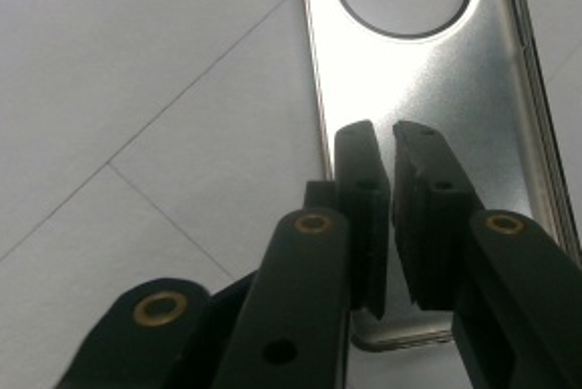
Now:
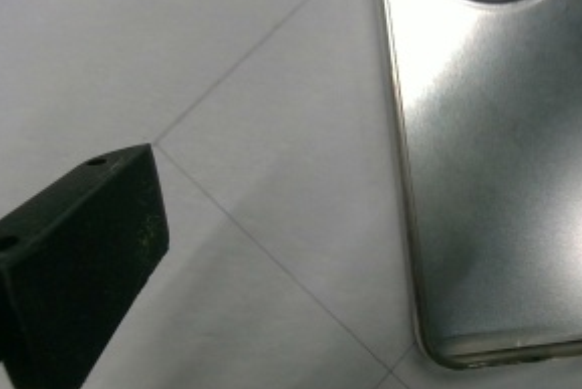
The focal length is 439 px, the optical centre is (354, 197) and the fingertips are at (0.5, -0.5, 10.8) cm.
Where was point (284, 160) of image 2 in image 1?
[226, 175]
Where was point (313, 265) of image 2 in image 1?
[251, 266]
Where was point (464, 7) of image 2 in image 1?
[382, 42]
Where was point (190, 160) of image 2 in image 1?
[140, 176]
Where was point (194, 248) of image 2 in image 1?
[143, 255]
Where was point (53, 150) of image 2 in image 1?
[14, 169]
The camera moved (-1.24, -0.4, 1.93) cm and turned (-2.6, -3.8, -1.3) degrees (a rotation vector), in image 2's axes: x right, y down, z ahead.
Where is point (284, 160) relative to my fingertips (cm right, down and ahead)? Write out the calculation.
In image 1: (226, 175)
Lens distortion: small
Without the rotation = (226, 175) rotated by (2.6, 3.8, 1.3) degrees = (257, 153)
Disparity in x = 257 - 284 = -27 px
Pixels from centre = 257 - 354 = -97 px
Depth = (focal length * move right - pixels from centre * move ahead) / disparity = (439 * (-1.24) - (-97) * 1.93) / (-27) = (-544.36 - (-187.21)) / (-27) = -357.15 / (-27) = 13.2 cm
Right of the camera = (x - centre x) * depth / focal length = (284 - 354) * 13.2 / 439 = -2.1 cm
Down from the camera = (y - centre y) * depth / focal length = (160 - 197) * 13.2 / 439 = -1.1 cm
Offset = (right, down, depth) - fingertips = (-2.1, -1.1, 13.2) - (0.5, -0.5, 10.8) = (-2.6, -0.6, 2.4) cm
Between the fingers? no
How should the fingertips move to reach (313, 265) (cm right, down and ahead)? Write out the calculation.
In image 1: (251, 266)
Lens distortion: small
Without the rotation = (251, 266) rotated by (2.6, 3.8, 1.3) degrees = (281, 243)
Disparity in x = 281 - 313 = -32 px
Pixels from centre = 281 - 354 = -73 px
Depth = (focal length * move right - pixels from centre * move ahead) / disparity = (439 * (-1.24) - (-73) * 1.93) / (-32) = (-544.36 - (-140.89)) / (-32) = -403.47 / (-32) = 12.6 cm
Right of the camera = (x - centre x) * depth / focal length = (313 - 354) * 12.6 / 439 = -1.2 cm
Down from the camera = (y - centre y) * depth / focal length = (265 - 197) * 12.6 / 439 = 2.0 cm
Offset = (right, down, depth) - fingertips = (-1.2, 2.0, 12.6) - (0.5, -0.5, 10.8) = (-1.7, 2.5, 1.8) cm
Between the fingers? no
